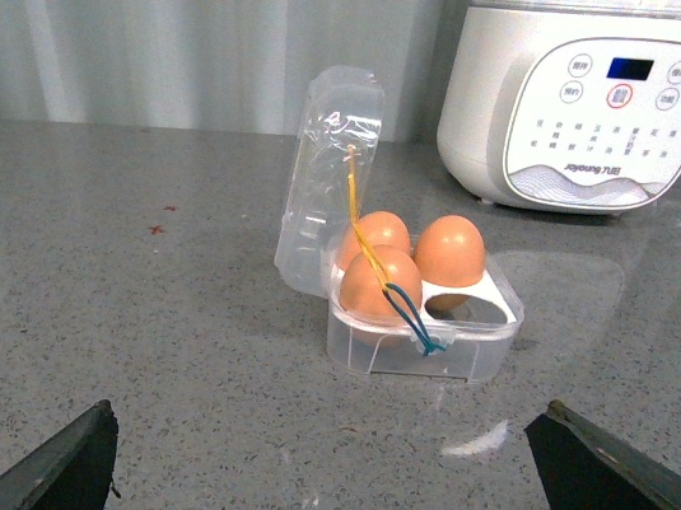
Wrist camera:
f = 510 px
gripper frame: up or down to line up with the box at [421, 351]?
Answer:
down
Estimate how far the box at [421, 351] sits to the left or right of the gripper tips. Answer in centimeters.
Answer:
6.2 right
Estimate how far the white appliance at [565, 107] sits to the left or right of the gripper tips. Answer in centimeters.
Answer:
22.6 right
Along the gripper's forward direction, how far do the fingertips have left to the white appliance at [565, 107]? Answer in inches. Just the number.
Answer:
14.2
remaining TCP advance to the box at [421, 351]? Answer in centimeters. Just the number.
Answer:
12.9
